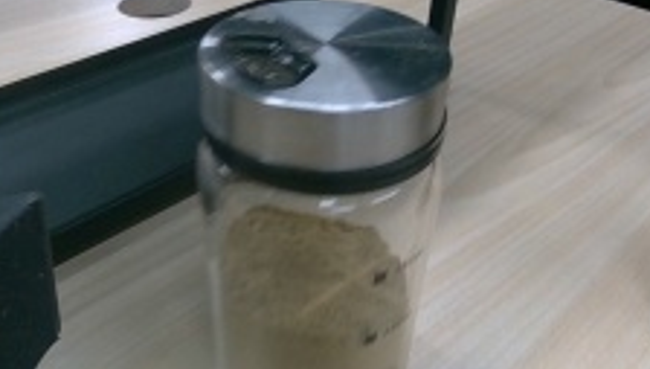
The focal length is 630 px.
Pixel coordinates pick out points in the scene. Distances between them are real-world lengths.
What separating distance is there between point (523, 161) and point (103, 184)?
177 millimetres

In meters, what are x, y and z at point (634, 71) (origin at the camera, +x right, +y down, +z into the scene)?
(0.172, -0.063, 0.354)

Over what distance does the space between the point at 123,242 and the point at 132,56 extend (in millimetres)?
131

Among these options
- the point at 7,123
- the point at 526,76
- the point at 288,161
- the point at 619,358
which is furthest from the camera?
the point at 526,76

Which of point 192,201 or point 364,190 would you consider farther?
point 192,201

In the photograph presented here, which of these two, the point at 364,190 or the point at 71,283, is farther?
the point at 71,283

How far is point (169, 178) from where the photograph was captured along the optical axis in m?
0.239

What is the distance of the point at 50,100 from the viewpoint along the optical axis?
28.8 centimetres

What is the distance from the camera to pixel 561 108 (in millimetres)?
317

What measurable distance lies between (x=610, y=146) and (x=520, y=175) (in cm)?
5.3

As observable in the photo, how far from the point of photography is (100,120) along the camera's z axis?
0.275 metres

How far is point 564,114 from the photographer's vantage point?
31.2cm

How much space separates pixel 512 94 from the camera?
32.5 cm

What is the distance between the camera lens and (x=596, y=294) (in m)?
0.218

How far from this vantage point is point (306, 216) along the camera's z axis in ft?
0.436

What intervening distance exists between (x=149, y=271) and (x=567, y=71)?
252mm

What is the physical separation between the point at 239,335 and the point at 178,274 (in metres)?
0.064

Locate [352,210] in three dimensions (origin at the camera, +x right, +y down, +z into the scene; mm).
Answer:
(6, 5, 133)

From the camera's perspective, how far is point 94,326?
197 millimetres

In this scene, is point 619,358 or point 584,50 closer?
point 619,358

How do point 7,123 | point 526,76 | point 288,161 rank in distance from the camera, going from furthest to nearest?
point 526,76
point 7,123
point 288,161

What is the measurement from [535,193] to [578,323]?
0.220 ft

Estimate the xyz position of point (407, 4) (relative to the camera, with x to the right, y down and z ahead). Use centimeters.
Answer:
(5.4, -11.9, 41.5)
